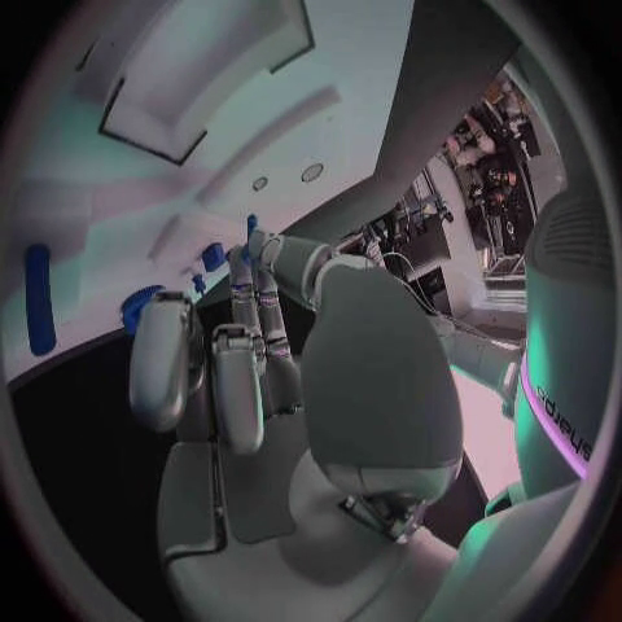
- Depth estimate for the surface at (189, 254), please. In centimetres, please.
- Somewhere near 15.3 centimetres.
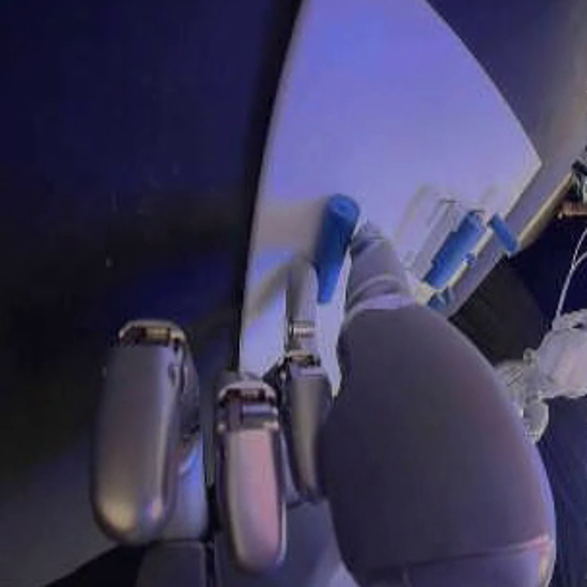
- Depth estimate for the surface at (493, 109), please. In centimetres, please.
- Somewhere near 12.2 centimetres.
